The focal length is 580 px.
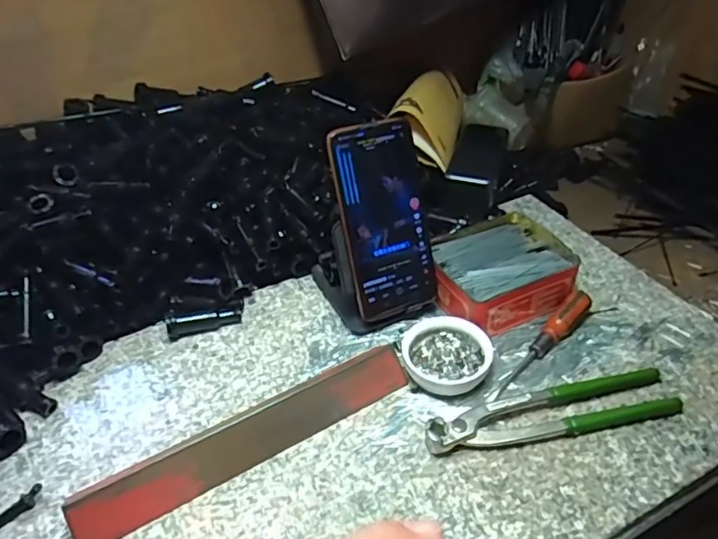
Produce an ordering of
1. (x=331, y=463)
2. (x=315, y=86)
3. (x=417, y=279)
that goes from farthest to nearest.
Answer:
(x=315, y=86) → (x=417, y=279) → (x=331, y=463)

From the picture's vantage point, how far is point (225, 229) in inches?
23.80

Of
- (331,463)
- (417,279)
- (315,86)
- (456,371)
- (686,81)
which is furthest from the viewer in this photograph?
(686,81)

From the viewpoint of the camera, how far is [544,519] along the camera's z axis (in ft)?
1.29

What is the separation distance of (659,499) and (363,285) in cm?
27.5

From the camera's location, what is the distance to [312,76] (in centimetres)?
75.7

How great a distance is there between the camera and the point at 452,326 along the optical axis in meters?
0.51

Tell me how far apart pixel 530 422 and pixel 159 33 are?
0.56 metres

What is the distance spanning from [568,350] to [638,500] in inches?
5.50

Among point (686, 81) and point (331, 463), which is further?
point (686, 81)

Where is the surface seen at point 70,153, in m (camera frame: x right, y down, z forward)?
(-0.299, -0.120, 0.608)

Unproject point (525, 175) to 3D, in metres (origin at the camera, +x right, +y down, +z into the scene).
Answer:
(0.225, -0.127, 0.782)

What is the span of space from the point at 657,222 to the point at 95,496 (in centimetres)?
65.1

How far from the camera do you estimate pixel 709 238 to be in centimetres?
66.5

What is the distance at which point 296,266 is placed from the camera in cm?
60.3

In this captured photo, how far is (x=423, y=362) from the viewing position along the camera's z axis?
500 mm

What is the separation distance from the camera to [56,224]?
549mm

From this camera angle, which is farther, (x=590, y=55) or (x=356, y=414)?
(x=590, y=55)

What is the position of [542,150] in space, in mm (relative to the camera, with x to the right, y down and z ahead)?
(258, -168, 810)

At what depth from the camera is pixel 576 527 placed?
38.9 cm

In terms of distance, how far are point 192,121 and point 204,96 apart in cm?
5.5

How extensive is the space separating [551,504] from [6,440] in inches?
16.04

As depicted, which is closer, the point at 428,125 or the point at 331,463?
the point at 331,463
